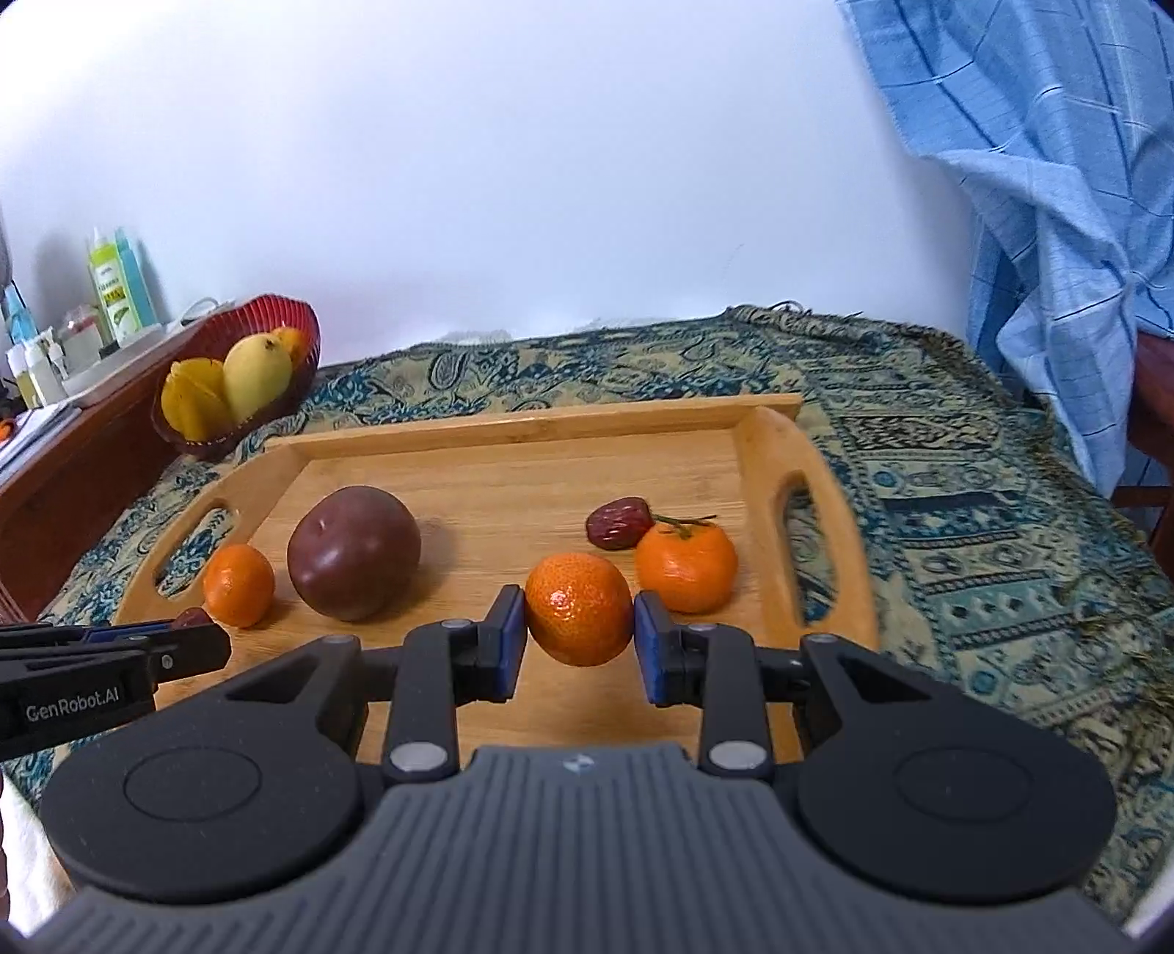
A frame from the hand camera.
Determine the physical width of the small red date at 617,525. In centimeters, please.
The small red date at 617,525: about 3 centimeters.
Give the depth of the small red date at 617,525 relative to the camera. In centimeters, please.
I'd estimate 24 centimeters.
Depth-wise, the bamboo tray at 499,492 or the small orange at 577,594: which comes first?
The small orange is nearer the lens.
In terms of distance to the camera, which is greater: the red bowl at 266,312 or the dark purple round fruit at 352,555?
The red bowl, I'd say.
